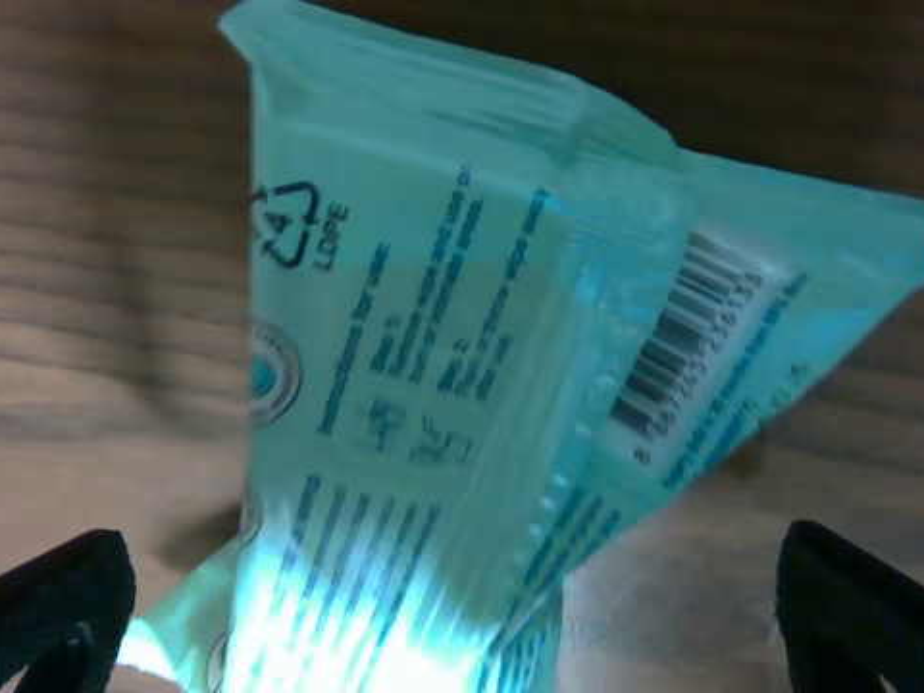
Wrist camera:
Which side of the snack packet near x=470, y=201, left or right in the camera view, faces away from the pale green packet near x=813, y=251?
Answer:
left
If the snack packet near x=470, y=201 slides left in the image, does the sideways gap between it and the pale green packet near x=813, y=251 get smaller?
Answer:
no
